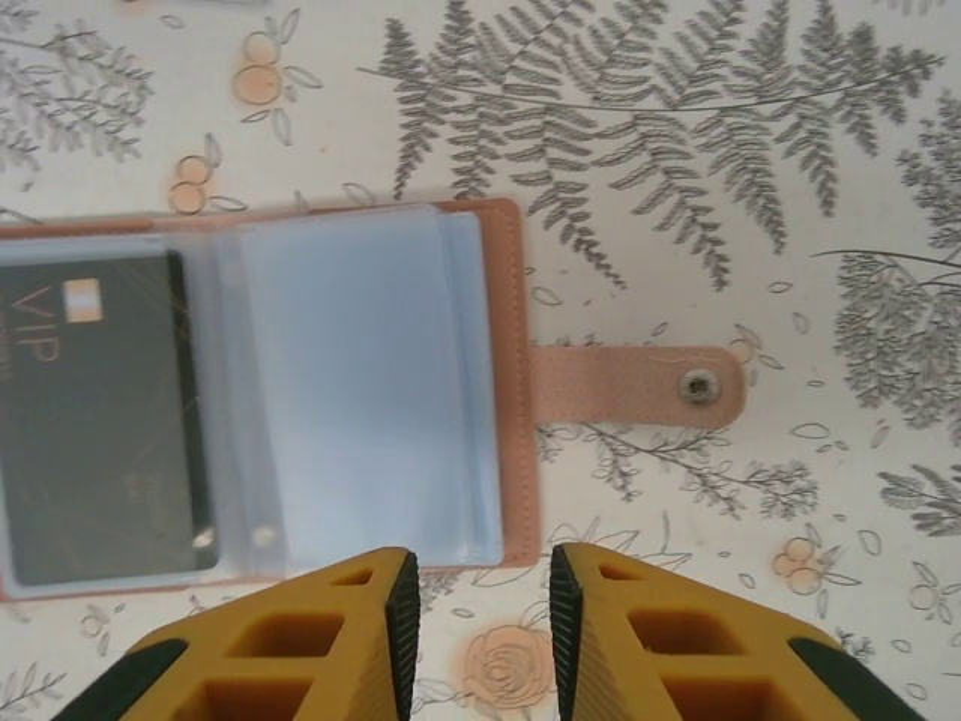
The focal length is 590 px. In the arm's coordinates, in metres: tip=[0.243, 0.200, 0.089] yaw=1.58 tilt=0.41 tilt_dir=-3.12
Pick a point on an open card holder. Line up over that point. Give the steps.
Open card holder: at (376, 391)
Going straight down, the gripper lands at: (486, 465)
Gap right in the image ≈ -0.030 m
Gap up in the image ≈ 0.022 m
Image right, in the arm's axes = (cos(yaw), sin(yaw)) = (cos(1.58), sin(1.58)) = (-0.009, 1.000)
Image up, in the arm's axes = (-sin(yaw), cos(yaw)) = (-1.000, -0.009)
Move = gap right · image right + gap up · image up = -0.030 · (-0.009, 1.000) + 0.022 · (-1.000, -0.009) = (-0.022, -0.030) m
Target = tip + move = (0.243, 0.200) + (-0.022, -0.030) = (0.221, 0.170) m
Length of the move = √((-0.022)² + (-0.030)²) = 0.037 m
Lined up to begin with (within 0.02 m)? 0.037 ≥ 0.02, so no
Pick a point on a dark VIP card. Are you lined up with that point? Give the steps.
Dark VIP card: at (98, 436)
Going straight down, the gripper lands at: (486, 465)
Gap right in the image ≈ -0.105 m
Gap up in the image ≈ 0.010 m
Image right, in the arm's axes = (cos(yaw), sin(yaw)) = (cos(1.58), sin(1.58)) = (-0.009, 1.000)
Image up, in the arm's axes = (-sin(yaw), cos(yaw)) = (-1.000, -0.009)
Move = gap right · image right + gap up · image up = -0.105 · (-0.009, 1.000) + 0.010 · (-1.000, -0.009) = (-0.009, -0.105) m
Target = tip + move = (0.243, 0.200) + (-0.009, -0.105) = (0.234, 0.095) m
Length of the move = √((-0.009)² + (-0.105)²) = 0.105 m
Lined up (within 0.02 m)? 0.105 ≥ 0.02, so no
